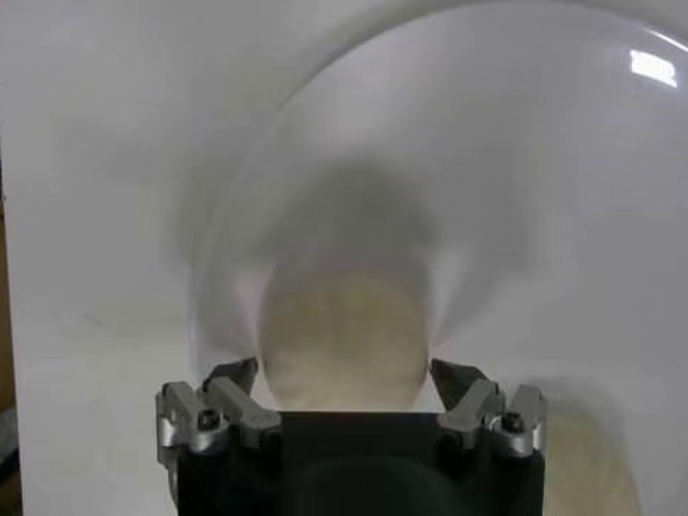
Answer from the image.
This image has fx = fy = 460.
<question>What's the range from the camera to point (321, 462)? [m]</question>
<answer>roughly 0.139 meters</answer>
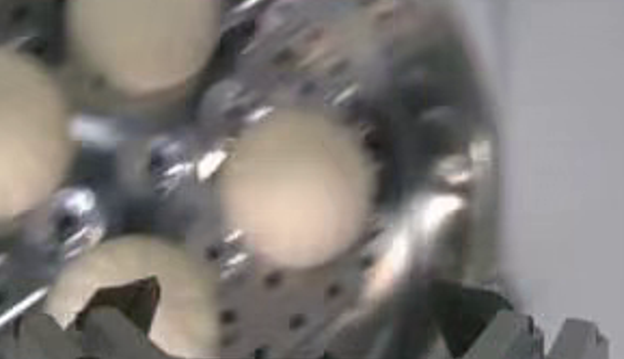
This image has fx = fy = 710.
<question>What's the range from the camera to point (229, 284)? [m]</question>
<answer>roughly 0.336 meters</answer>
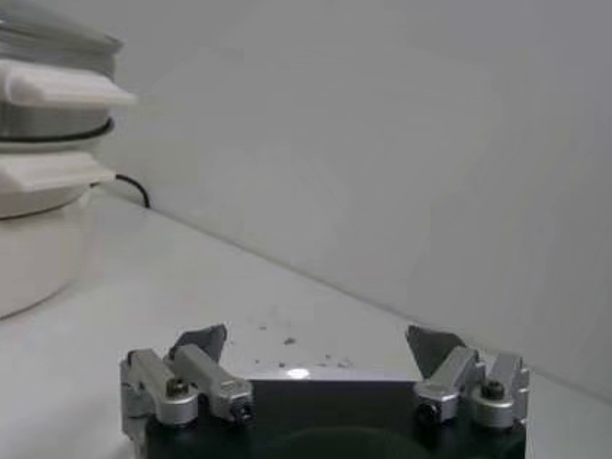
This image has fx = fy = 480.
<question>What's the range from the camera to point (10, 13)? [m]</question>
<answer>roughly 0.281 meters</answer>
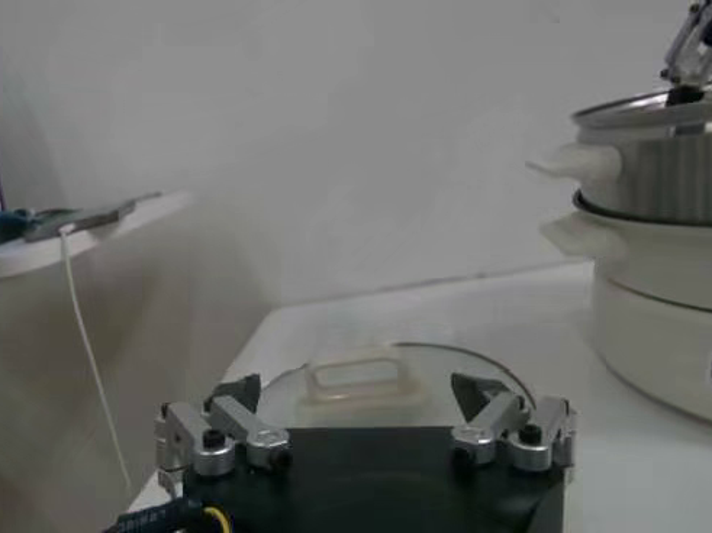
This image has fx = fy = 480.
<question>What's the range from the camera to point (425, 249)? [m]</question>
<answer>roughly 0.720 meters</answer>
